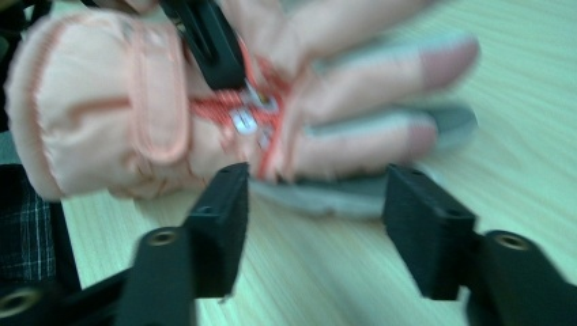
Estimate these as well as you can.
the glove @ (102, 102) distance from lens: 143 millimetres.
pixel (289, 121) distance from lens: 148 millimetres.
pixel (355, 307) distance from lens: 140 millimetres.
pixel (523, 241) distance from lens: 66 millimetres.
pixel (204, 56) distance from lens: 138 millimetres.
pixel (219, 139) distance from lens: 154 millimetres.
